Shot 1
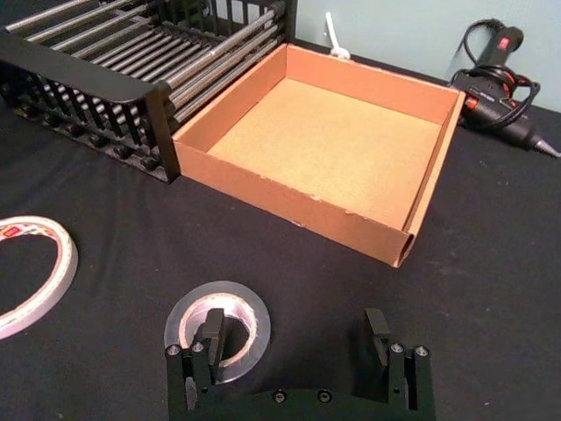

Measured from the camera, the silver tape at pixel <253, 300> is twenty-two centimetres away.
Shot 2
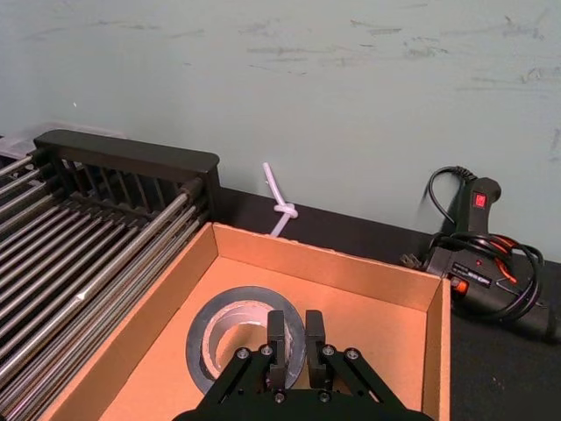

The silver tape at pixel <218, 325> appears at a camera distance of nineteen centimetres.
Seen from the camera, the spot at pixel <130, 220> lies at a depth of thirty-seven centimetres.
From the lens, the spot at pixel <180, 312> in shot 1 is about twenty-one centimetres away.
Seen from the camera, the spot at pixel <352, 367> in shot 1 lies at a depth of twenty centimetres.
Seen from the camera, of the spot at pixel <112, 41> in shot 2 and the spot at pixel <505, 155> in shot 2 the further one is the spot at pixel <112, 41> in shot 2.
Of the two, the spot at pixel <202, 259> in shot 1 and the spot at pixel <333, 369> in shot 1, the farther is the spot at pixel <202, 259> in shot 1.
